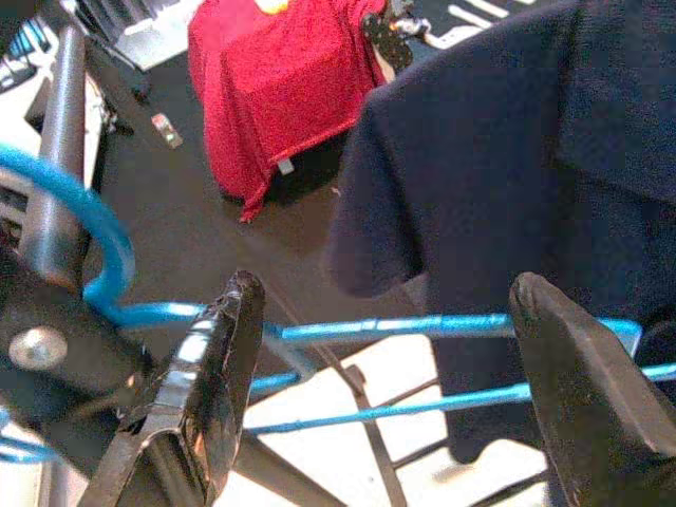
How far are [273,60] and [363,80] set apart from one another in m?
0.235

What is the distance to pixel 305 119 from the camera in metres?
1.125

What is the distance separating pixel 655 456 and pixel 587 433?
0.013m

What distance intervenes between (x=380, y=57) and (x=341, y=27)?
132mm

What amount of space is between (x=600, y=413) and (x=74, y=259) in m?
0.151

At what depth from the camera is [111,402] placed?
130mm

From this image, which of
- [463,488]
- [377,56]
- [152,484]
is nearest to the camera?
[152,484]

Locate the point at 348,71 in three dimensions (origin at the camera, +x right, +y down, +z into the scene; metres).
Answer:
(0.016, -0.467, 1.095)

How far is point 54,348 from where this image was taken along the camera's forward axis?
0.360ft

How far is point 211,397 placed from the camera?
70 millimetres

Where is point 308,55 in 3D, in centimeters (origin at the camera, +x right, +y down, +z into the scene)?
(-8.3, -49.7, 107.1)

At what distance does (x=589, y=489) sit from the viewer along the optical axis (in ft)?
0.231

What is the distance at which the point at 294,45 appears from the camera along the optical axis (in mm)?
1081

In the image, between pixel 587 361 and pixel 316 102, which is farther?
pixel 316 102

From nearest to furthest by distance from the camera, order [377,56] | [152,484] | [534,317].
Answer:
[152,484]
[534,317]
[377,56]

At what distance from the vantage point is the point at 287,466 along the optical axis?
0.834 ft

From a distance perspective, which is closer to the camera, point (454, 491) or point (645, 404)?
point (645, 404)

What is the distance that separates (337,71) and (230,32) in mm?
299

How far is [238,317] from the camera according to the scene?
8.4 cm

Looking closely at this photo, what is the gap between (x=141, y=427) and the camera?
6.3 cm

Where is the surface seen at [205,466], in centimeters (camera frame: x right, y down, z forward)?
(-2.1, 3.3, 6.7)

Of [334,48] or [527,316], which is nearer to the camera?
[527,316]

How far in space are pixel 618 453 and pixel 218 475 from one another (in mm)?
63
